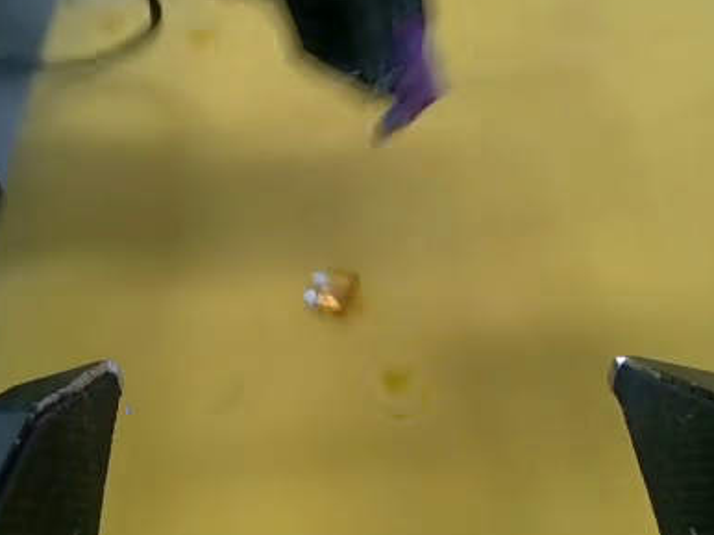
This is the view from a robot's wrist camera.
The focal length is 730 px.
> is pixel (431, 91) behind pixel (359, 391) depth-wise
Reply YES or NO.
NO.
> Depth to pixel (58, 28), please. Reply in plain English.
Somewhere near 44.6 centimetres.
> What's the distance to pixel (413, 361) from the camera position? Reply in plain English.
Roughly 26.5 centimetres from the viewpoint.
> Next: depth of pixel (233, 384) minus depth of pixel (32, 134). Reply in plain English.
Depth difference is -13.0 centimetres.
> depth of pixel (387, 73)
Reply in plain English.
Maybe 13.7 centimetres.
